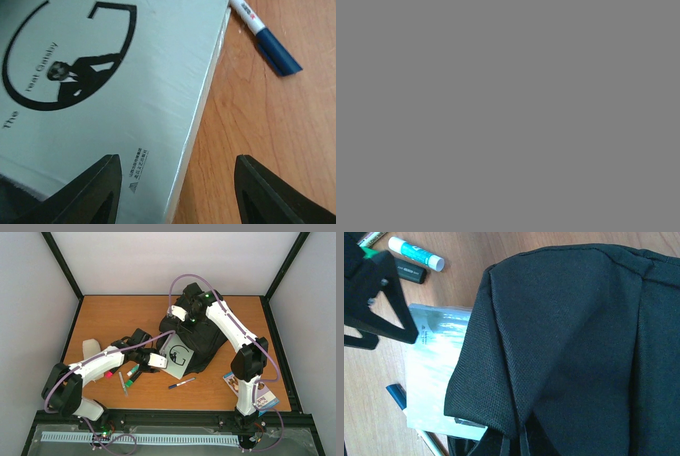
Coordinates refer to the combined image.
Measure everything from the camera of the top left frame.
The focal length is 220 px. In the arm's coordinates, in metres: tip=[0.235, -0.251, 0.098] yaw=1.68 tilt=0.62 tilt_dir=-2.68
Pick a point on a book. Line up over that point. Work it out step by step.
Book: pixel (106, 66)
Going straight down, the gripper lands at: (190, 158)
Offset right in the picture ≈ -0.056 m
Offset up in the picture ≈ 0.056 m
Picture right, in the arm's axes = (cos(yaw), sin(yaw)) = (cos(1.68), sin(1.68)) = (-0.109, 0.994)
Picture up, in the arm's axes = (-sin(yaw), cos(yaw)) = (-0.994, -0.109)
Move = offset right × picture right + offset up × picture up = -0.056 × (-0.109, 0.994) + 0.056 × (-0.994, -0.109) = (-0.050, -0.062) m
New position = tip + move = (0.235, -0.251) + (-0.050, -0.062) = (0.185, -0.313) m
Length of the move = √((-0.050)² + (-0.062)²) = 0.080 m
Lined up before the move (within 0.02 m)? 0.080 ≥ 0.02, so no
